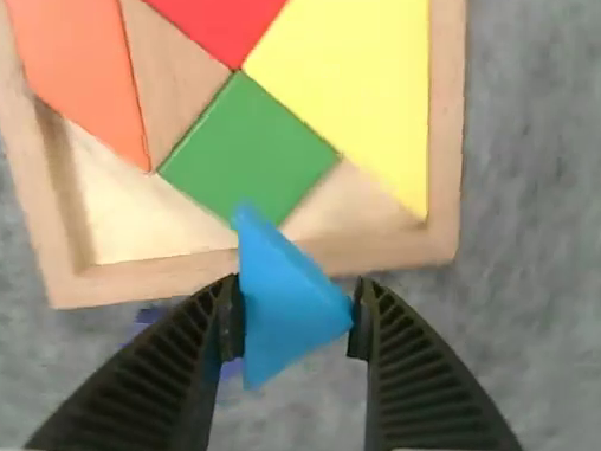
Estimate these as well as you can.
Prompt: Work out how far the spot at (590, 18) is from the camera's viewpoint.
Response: 0.161 m

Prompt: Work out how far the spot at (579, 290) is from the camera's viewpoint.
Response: 0.198 m

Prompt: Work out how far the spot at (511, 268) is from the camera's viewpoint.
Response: 0.189 m

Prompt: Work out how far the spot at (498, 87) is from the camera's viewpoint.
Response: 0.164 m

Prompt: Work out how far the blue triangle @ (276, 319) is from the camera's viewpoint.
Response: 0.126 m

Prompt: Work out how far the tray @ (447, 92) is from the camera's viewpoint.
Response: 0.153 m

